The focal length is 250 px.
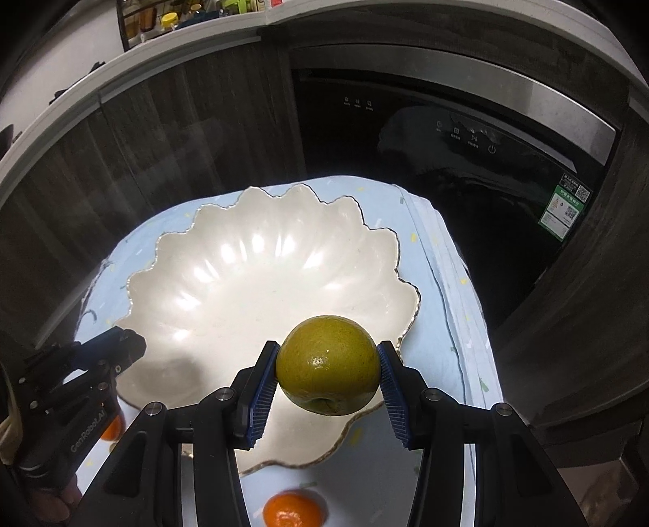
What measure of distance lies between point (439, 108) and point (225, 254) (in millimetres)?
346

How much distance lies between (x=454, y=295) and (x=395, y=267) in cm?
8.9

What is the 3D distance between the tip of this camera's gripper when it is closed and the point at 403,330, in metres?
0.061

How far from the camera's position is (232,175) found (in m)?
0.548

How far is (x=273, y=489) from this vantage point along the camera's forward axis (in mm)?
148

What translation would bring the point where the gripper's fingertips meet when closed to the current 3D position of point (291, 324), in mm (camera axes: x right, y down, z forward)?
(-36, 7, 107)

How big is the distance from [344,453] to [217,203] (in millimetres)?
400

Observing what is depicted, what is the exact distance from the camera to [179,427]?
58 millimetres

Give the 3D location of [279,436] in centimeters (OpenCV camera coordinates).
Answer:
(-3.7, 11.8, 15.7)

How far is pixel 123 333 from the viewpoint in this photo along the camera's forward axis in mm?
138

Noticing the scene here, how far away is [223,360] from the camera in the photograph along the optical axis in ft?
0.716

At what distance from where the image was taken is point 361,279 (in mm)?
230

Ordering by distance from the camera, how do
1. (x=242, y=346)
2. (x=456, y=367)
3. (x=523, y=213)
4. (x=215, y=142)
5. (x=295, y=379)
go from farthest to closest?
1. (x=215, y=142)
2. (x=523, y=213)
3. (x=242, y=346)
4. (x=456, y=367)
5. (x=295, y=379)

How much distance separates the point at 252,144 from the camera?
20.78 inches

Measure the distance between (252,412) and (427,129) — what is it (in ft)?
1.282

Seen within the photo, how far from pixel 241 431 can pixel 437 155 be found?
0.397m

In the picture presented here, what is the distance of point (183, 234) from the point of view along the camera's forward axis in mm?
259

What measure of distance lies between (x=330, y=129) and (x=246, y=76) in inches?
9.36

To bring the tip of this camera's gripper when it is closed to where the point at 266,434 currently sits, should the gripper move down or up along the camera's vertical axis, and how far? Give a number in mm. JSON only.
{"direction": "down", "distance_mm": 86}

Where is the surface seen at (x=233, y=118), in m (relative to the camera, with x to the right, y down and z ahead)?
(-0.213, -0.362, 0.450)

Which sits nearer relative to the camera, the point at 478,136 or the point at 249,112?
the point at 478,136

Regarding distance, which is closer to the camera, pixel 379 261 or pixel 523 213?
pixel 379 261

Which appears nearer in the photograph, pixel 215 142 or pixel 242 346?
pixel 242 346

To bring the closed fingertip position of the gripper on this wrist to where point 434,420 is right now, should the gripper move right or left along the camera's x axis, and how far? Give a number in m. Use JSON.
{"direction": "right", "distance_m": 0.031}

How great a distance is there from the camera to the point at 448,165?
31.7cm

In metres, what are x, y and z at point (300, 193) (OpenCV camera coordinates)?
(-0.030, -0.094, 0.264)

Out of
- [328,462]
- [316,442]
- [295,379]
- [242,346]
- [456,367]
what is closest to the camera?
[295,379]
